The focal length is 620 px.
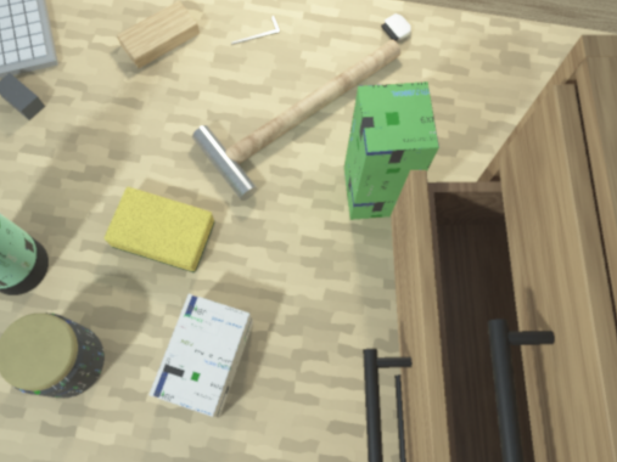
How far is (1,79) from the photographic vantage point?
825mm

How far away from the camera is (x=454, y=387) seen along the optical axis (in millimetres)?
495

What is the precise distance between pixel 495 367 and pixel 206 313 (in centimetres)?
42.5

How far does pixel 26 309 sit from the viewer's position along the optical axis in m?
0.759

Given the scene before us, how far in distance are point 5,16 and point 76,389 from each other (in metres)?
0.533

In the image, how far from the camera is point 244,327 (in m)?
0.695

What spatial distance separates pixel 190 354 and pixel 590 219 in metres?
0.484

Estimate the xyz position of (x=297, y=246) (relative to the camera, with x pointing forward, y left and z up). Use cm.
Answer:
(79.0, 1.4, -2.0)

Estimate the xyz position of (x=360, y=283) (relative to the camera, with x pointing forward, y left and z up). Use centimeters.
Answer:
(77.6, -6.6, -6.7)

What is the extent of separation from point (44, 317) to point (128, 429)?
0.168m

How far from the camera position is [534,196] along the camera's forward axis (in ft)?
1.204

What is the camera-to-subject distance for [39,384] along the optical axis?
632 mm

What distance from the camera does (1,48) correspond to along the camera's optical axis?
0.856 meters

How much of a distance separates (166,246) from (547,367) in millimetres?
511

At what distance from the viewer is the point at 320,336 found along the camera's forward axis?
0.755m

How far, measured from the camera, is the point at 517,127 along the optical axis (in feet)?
1.395

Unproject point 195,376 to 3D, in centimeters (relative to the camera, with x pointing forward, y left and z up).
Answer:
(67.8, 12.4, -16.0)
